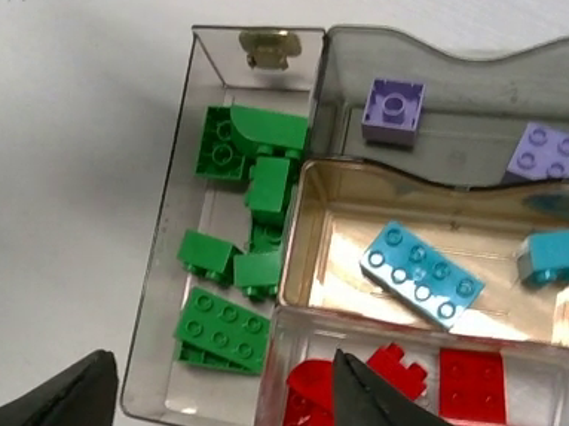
> Reading this image like a line of Arabic text, which would you reach first, the purple lego at <391, 113> or the purple square brick at <547, 152>?
The purple square brick
> If you number the objects in this photo along a horizontal line so that the purple lego at <391, 113> gets a smaller number than the purple square brick at <547, 152>, do you start counting from the left or right?
Left
